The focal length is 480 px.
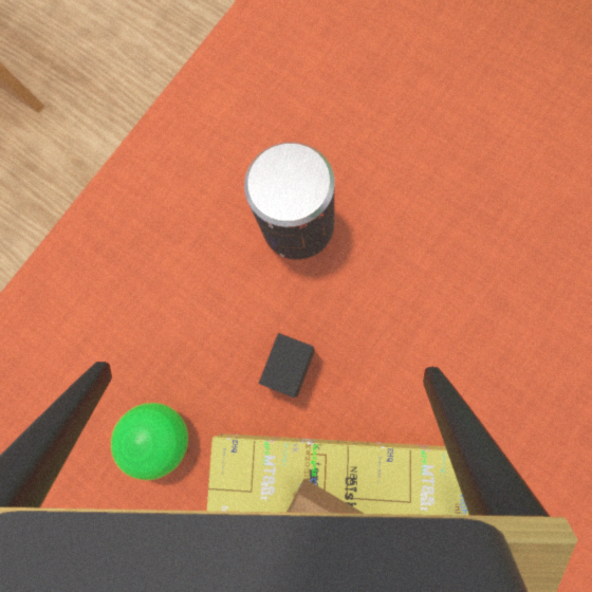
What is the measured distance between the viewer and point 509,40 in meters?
0.52

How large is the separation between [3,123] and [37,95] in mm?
134

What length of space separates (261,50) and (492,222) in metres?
0.31

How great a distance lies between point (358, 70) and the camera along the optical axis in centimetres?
52.4

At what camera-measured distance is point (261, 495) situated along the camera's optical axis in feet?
1.37

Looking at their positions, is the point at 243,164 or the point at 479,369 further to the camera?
the point at 243,164

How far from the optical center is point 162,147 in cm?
52.4

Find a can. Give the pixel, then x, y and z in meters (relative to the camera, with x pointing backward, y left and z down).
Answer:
(292, 199), at (-0.385, 0.003, -0.077)

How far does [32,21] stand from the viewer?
154.8 cm

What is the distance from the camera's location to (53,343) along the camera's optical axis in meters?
0.49

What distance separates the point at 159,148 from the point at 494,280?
37.7 cm

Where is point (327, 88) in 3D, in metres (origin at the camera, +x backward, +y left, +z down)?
(-0.523, -0.034, -0.226)

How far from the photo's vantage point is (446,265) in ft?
1.56

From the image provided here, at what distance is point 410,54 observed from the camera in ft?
1.72

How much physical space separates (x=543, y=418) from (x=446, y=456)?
10.8cm

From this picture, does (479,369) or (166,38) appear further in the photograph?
(166,38)

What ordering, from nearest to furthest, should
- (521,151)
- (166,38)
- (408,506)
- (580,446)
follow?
(408,506)
(580,446)
(521,151)
(166,38)

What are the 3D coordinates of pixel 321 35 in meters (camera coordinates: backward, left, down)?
(-0.536, -0.029, -0.290)

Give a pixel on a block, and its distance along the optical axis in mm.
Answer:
(287, 365), 418 mm

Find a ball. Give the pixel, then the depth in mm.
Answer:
(149, 441), 402 mm
